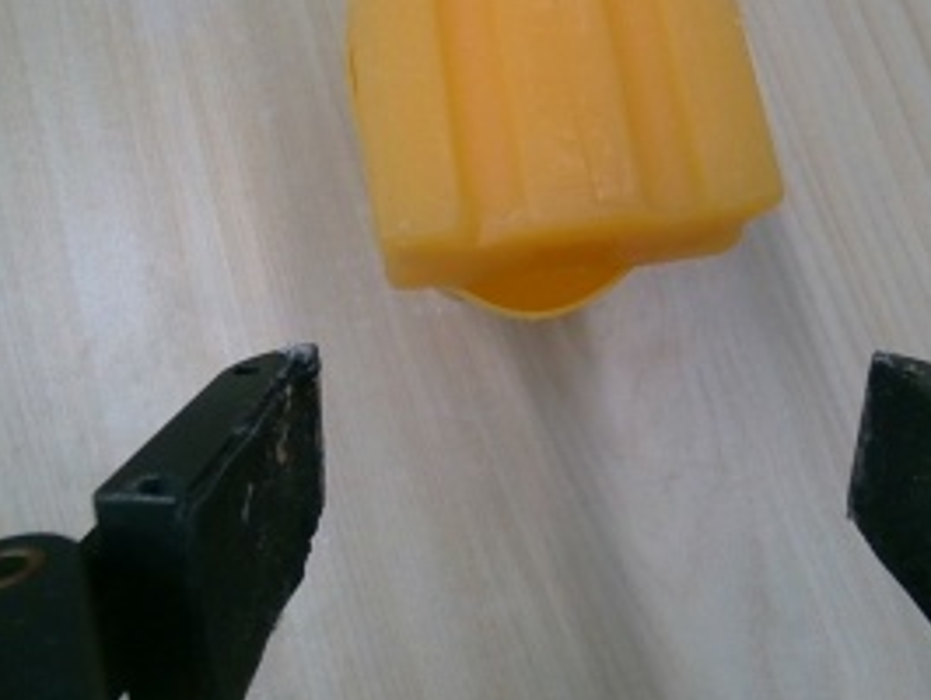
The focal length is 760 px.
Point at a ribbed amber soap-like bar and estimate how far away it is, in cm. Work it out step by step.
Location: (568, 145)
Edge pixels: (357, 121), (759, 96)
Size in pixels = √((759 − 357)² + (121 − 96)²) = 403 px
True size ≈ 7.2 cm
Depth = focal length × true size ÷ size in pixels = 760 × 7.2 ÷ 403 = 13.6 cm
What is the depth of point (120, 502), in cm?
6.3
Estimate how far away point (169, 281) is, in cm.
20.8
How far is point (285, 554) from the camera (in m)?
0.085
